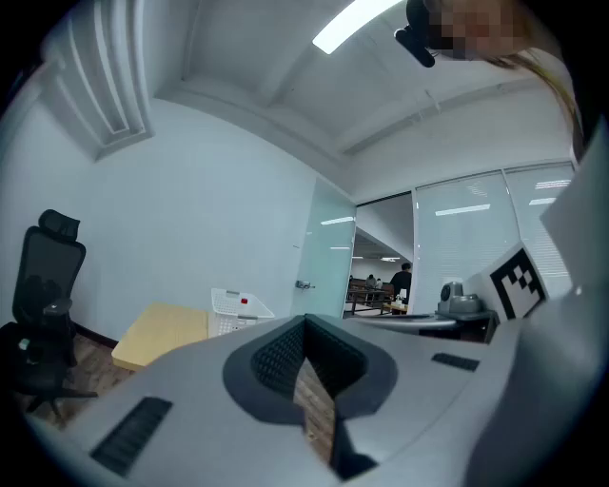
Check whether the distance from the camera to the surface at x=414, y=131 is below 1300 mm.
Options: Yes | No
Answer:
No
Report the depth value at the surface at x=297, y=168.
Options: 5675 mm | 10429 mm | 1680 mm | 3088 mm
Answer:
1680 mm
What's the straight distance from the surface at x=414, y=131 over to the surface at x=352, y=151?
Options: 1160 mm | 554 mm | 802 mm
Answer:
1160 mm
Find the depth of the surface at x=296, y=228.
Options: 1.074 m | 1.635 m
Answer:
1.635 m
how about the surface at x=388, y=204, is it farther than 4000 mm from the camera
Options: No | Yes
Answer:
No
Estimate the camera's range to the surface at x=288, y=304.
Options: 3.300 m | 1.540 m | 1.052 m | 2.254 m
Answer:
1.540 m
